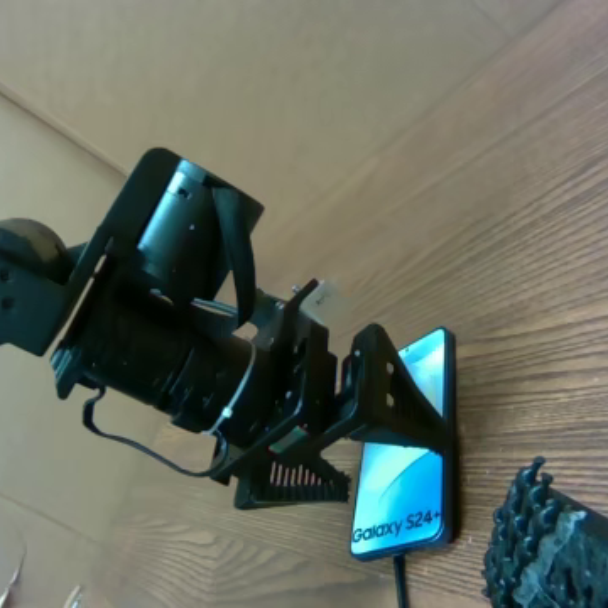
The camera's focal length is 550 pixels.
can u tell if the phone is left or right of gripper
Right.
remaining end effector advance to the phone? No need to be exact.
18 centimetres.
